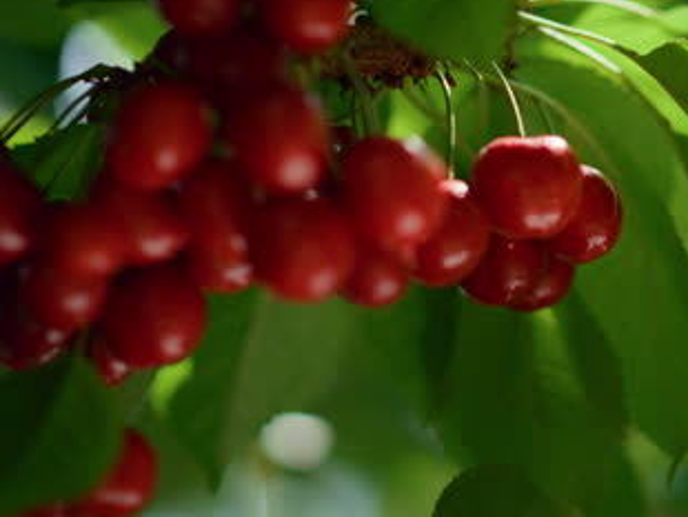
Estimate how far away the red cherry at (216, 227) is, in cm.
91.0
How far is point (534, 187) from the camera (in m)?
0.976
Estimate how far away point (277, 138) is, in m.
0.896
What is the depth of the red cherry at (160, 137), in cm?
90.1
